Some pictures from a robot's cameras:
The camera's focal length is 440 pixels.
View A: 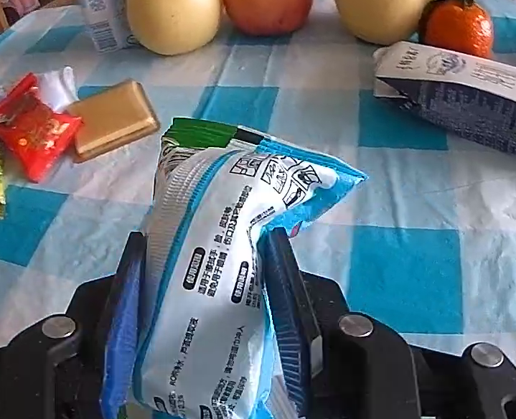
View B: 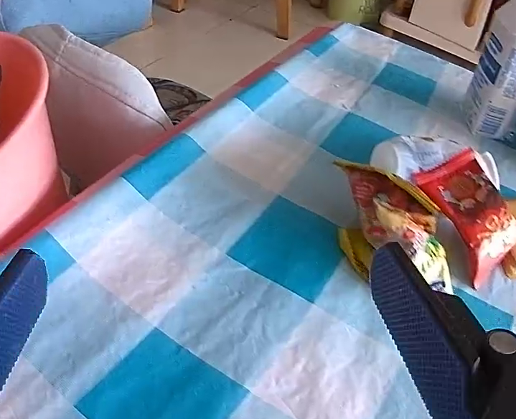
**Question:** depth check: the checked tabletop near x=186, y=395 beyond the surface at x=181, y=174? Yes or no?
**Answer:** No.

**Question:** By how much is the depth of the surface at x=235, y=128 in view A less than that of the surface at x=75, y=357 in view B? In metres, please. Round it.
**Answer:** 0.05 m.

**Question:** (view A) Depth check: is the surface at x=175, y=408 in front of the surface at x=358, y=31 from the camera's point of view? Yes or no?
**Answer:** Yes.

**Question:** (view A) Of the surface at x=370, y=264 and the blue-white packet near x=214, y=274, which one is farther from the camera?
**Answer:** The surface at x=370, y=264.

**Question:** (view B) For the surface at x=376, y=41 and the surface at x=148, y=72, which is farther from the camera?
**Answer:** The surface at x=148, y=72.

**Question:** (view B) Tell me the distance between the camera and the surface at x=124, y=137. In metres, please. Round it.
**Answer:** Roughly 0.32 m.

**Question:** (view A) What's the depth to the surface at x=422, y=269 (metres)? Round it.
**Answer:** Roughly 0.20 m.

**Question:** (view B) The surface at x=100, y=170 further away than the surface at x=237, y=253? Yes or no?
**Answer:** Yes.

